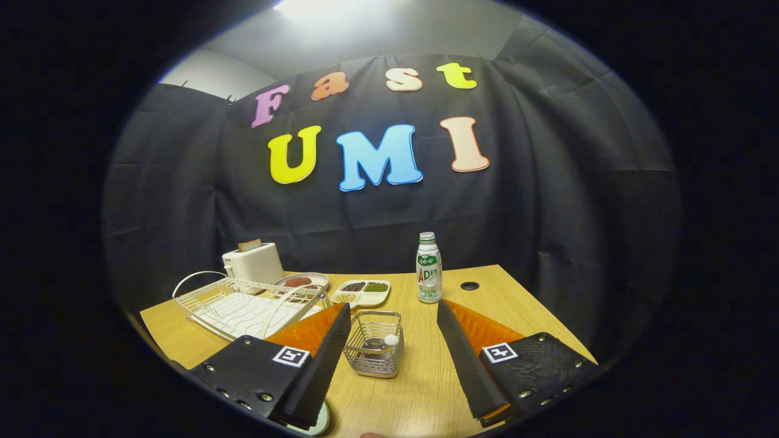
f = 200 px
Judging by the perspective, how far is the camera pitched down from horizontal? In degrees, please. about 6°
